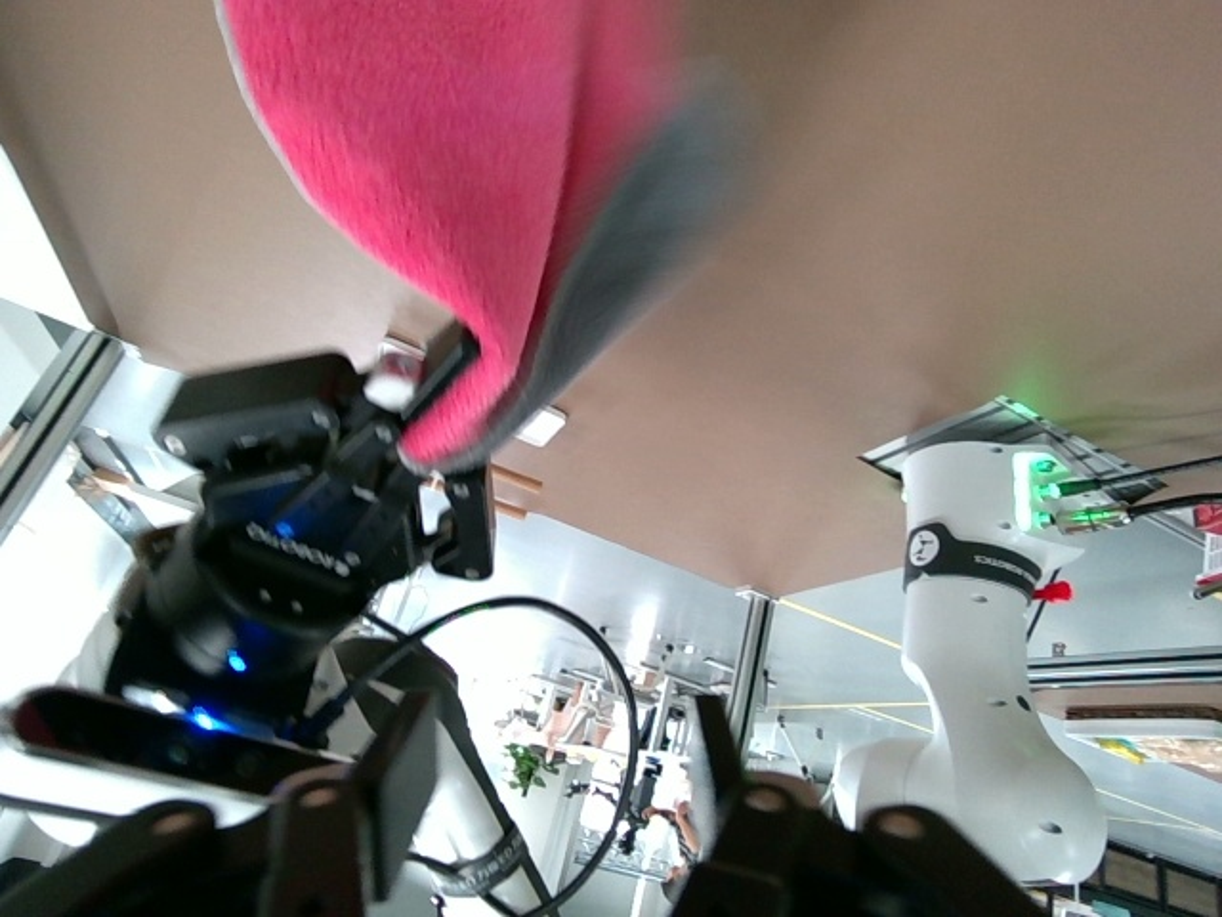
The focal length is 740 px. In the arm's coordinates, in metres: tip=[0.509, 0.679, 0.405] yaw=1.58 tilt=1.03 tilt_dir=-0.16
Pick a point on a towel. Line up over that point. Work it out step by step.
Towel: pixel (428, 184)
Spot straight below the gripper: (720, 172)
Gap right in the picture ≈ -0.071 m
Gap up in the picture ≈ 0.030 m
Picture right, in the arm's axes = (cos(yaw), sin(yaw)) = (cos(1.58), sin(1.58)) = (-0.009, 1.000)
Picture up, in the arm's axes = (-sin(yaw), cos(yaw)) = (-1.000, -0.009)
Move = gap right × picture right + gap up × picture up = -0.071 × (-0.009, 1.000) + 0.030 × (-1.000, -0.009) = (-0.029, -0.071) m
Target = tip + move = (0.509, 0.679) + (-0.029, -0.071) = (0.480, 0.608) m
Length of the move = √((-0.029)² + (-0.071)²) = 0.077 m
Lined up already (within 0.02 m)? 0.077 ≥ 0.02, so no
